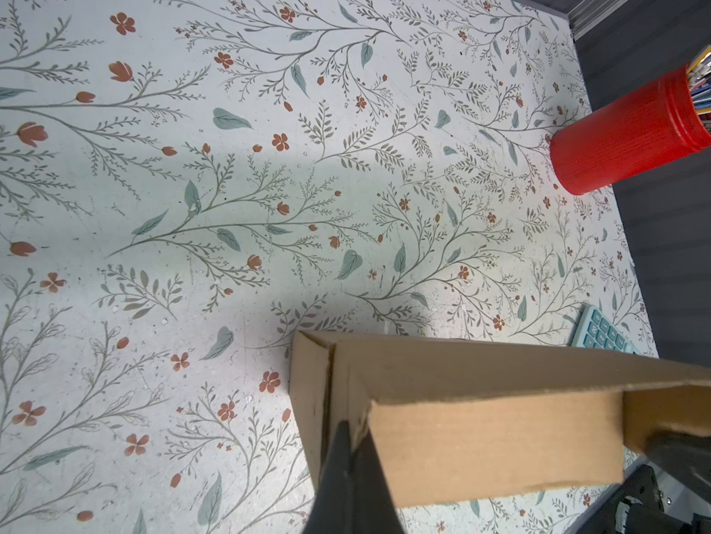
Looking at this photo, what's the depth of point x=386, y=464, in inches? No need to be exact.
Somewhere near 4 in.
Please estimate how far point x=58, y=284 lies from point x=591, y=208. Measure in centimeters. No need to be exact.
~68 cm
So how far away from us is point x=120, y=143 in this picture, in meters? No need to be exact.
It's about 0.22 m away.
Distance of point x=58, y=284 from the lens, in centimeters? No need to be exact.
It's about 20 cm away.
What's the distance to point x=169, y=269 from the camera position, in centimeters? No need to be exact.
The depth is 22 cm.
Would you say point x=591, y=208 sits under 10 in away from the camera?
No.
